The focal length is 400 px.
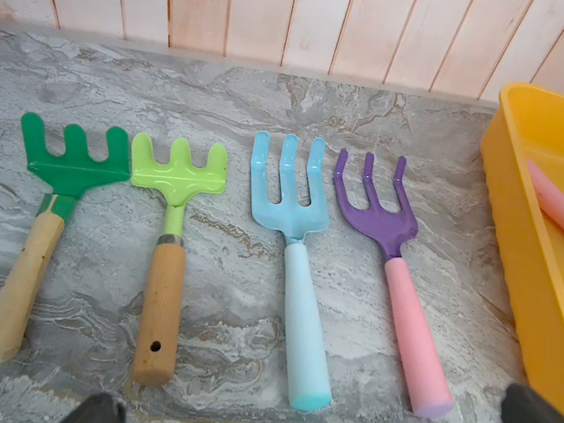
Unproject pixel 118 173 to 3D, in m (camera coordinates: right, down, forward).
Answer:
(-0.126, -0.029, 0.320)

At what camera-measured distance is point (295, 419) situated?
246 mm

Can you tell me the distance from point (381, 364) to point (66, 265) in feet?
0.721

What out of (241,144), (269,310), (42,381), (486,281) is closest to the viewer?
(42,381)

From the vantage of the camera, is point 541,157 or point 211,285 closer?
point 211,285

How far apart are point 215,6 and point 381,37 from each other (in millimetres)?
202

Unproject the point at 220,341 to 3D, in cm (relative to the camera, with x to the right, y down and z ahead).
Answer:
(-3.8, 7.7, 26.5)

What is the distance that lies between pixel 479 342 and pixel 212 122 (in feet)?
0.946

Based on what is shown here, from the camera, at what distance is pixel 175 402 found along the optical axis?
24.1 centimetres

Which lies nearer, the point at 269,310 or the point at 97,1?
the point at 269,310

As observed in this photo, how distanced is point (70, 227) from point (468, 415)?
297 mm

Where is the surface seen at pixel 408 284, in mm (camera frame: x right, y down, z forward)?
(94, 50, 293)

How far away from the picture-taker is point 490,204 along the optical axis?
387 mm

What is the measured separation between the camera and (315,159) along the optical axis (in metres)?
0.361

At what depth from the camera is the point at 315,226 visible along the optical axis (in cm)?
32.2

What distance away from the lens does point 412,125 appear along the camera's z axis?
441 millimetres

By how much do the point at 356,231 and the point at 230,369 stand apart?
0.146 m

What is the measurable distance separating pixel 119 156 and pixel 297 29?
264mm

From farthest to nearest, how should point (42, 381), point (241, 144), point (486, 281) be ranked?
point (241, 144), point (486, 281), point (42, 381)

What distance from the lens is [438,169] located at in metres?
0.405

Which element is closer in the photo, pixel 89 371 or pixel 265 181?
pixel 89 371

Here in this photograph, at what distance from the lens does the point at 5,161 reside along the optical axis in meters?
0.318

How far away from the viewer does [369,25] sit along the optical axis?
18.15 inches
